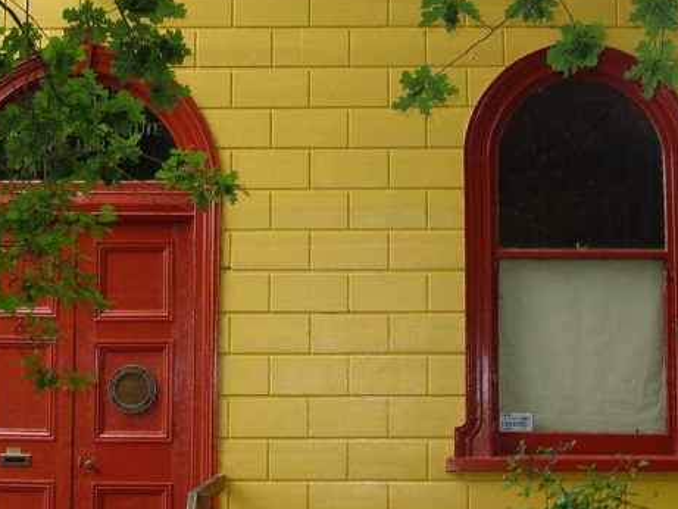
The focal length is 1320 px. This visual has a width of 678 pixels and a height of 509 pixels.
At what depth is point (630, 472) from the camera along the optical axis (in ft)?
22.8

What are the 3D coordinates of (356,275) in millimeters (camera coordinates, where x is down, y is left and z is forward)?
(126, -105, 7868)

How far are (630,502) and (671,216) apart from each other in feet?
5.91

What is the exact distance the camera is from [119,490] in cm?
796

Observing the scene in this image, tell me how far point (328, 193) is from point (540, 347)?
158cm

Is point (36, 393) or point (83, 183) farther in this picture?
point (36, 393)

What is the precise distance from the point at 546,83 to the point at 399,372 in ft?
6.47

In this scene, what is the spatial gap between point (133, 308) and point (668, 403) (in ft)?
10.7

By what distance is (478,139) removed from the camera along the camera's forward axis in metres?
7.93

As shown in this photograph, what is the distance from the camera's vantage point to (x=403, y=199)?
788cm

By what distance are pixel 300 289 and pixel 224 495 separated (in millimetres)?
1283

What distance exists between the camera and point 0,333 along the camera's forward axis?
8016mm

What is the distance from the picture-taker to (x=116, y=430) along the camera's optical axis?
315 inches

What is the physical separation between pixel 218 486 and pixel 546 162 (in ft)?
9.05

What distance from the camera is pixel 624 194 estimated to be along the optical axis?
26.4 feet

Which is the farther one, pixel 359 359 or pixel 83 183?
pixel 359 359

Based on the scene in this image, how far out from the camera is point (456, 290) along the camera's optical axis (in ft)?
25.7

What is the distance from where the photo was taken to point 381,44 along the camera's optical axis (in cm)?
794

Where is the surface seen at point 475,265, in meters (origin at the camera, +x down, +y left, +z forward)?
(0.06, -0.81, 7.89)

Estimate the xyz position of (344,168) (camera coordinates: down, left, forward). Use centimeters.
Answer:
(-52, -4, 791)
